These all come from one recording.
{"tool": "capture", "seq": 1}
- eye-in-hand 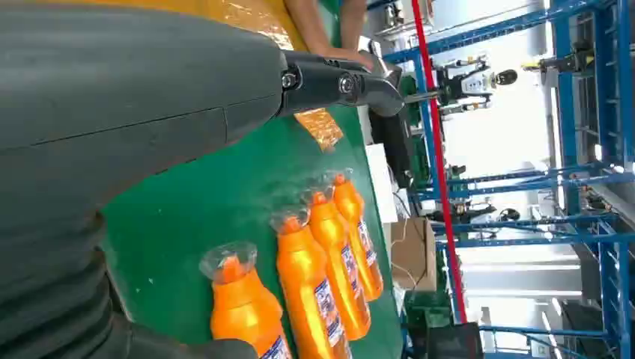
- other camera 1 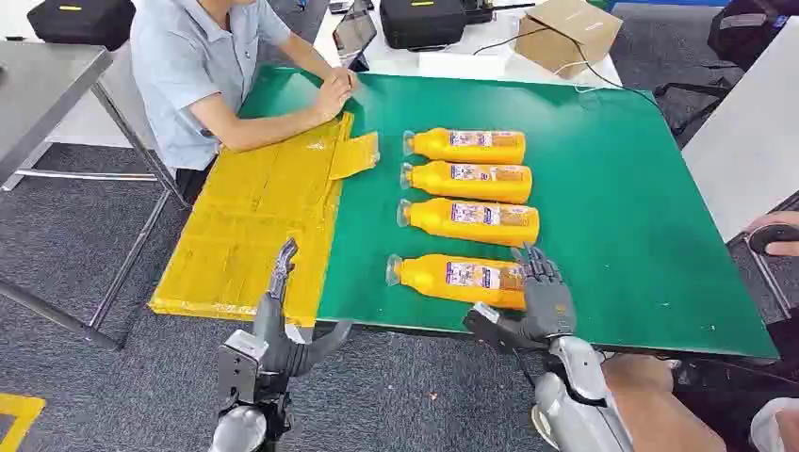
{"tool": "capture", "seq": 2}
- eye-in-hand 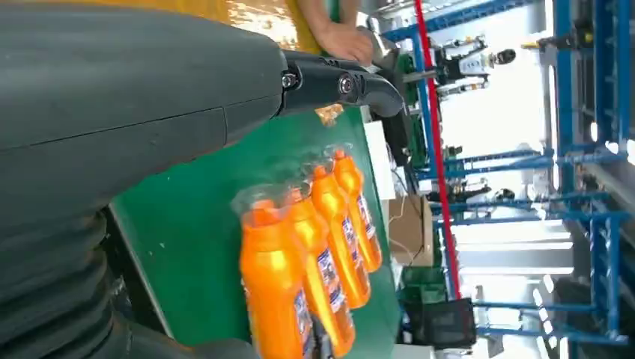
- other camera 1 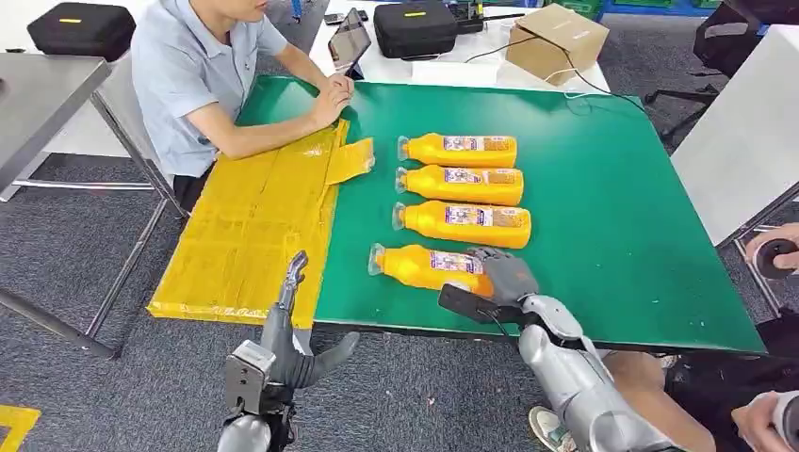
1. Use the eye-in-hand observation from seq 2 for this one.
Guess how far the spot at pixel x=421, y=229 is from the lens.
1062 mm
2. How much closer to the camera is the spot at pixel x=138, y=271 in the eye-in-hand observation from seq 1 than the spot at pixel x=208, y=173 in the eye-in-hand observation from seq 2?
68 mm
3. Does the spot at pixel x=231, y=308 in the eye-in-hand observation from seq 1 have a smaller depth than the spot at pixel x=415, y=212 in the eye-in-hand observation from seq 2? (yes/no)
Yes
